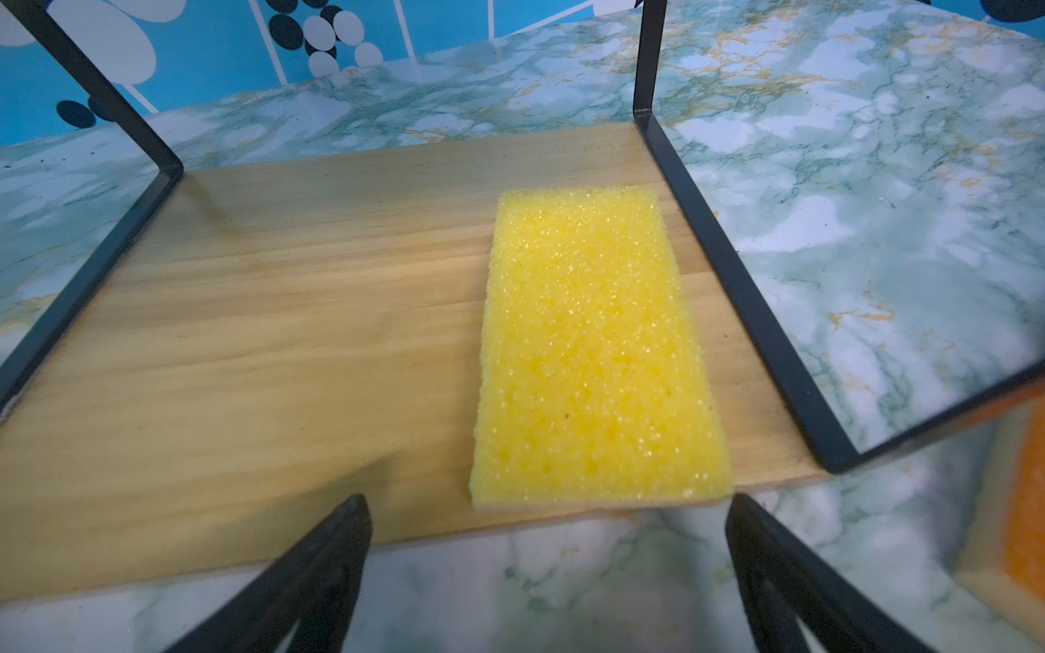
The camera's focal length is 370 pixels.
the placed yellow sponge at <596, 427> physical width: 7 cm
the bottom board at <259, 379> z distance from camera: 14 cm
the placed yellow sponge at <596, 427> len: 11 cm
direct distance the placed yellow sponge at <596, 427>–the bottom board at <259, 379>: 13 cm
